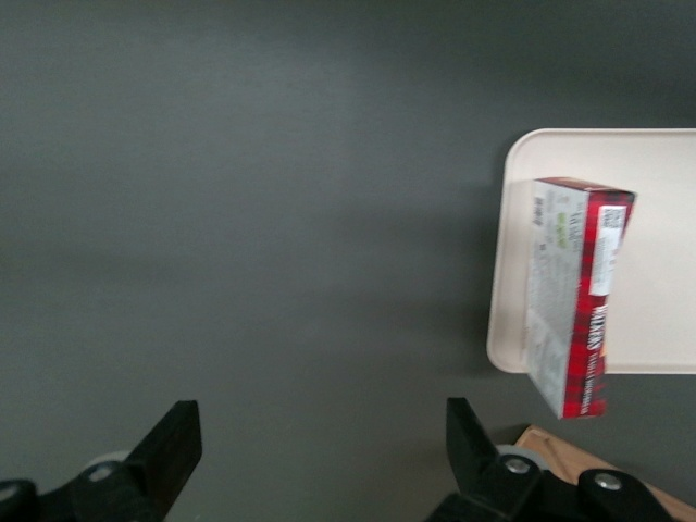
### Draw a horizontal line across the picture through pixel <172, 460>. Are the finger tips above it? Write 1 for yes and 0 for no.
1.

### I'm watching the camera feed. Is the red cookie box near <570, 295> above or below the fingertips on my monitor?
In the photo, the red cookie box near <570, 295> is above the fingertips.

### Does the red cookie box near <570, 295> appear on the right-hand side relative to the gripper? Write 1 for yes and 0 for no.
1

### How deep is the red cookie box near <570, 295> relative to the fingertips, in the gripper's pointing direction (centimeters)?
Still 19.0 centimeters.

